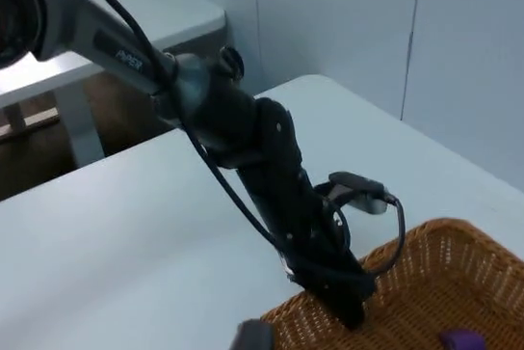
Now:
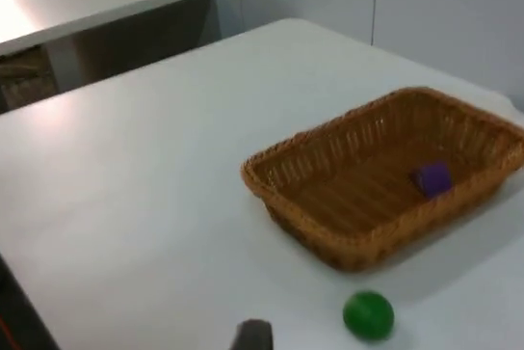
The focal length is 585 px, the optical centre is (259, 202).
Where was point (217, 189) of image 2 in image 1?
[222, 333]
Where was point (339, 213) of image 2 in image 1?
out of view
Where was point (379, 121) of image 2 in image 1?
[407, 258]
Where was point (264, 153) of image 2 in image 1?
[276, 312]
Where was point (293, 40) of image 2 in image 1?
[315, 109]
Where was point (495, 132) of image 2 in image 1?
out of view
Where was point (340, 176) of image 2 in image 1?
[360, 329]
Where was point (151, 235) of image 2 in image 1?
out of view
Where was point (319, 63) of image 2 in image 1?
[342, 145]
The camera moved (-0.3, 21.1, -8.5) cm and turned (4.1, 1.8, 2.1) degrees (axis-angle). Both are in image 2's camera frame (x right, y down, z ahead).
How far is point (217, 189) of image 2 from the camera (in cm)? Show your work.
Same point in image 1: (222, 333)
Lens distortion: small
Corrected for the turn = (222, 333) rotated by (-4.1, -1.8, -2.1) degrees = (208, 380)
Parallax in y = 380 − 189 = 191 px
Pixels from centre = 380 − 202 = 178 px
Depth = (focal length × move down − pixels from centre × move ahead) / parallax = (585 × 21.1 − 178 × (-8.5)) / 191 = (12343.5 − (-1513)) / 191 = 13856.5 / 191 = 72.5 cm
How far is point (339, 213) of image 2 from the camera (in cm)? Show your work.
Same point in image 1: out of view, so can't triangulate
Estimated depth ≈ 66.0 cm
